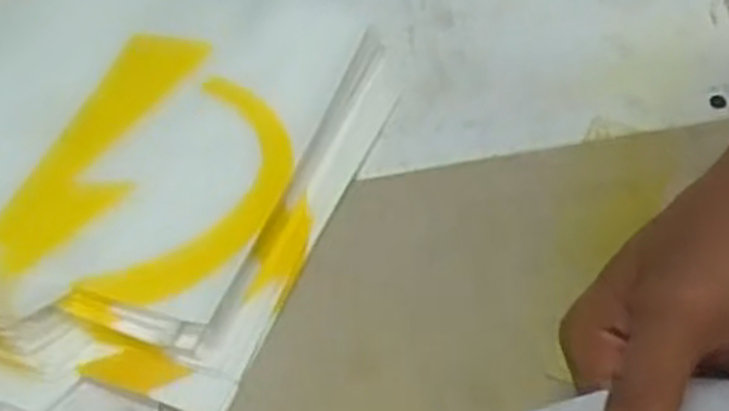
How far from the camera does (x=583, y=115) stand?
17.16 inches

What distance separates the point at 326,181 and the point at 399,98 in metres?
0.05

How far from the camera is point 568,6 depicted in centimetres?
47.6

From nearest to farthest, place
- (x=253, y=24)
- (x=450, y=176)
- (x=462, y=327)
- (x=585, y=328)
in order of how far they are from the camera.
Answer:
(x=585, y=328)
(x=462, y=327)
(x=450, y=176)
(x=253, y=24)

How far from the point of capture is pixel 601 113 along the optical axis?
1.428 ft

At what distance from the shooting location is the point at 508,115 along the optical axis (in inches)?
17.47

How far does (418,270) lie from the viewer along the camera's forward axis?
39.6 centimetres

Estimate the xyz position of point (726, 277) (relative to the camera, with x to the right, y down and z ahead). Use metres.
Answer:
(0.108, 0.022, 0.287)

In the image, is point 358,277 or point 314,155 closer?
point 358,277

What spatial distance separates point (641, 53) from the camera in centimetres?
45.2

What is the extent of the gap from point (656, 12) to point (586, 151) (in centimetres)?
9.2

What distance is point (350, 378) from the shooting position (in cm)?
37.9

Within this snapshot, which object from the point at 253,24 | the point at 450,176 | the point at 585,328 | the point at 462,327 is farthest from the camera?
the point at 253,24

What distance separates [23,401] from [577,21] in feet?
0.96

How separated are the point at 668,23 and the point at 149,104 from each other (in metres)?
0.25

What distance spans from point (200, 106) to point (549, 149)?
0.16 metres

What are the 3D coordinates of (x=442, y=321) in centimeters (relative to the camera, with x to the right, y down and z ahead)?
(3.1, 4.5, 38.6)

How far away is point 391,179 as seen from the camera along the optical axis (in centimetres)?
43.2

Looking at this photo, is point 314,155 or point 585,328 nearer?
point 585,328

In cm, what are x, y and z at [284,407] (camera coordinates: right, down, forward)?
(-2.8, 7.4, 37.9)

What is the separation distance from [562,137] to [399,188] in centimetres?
7.7

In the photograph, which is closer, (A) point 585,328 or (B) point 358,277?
(A) point 585,328

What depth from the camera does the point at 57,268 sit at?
0.41m
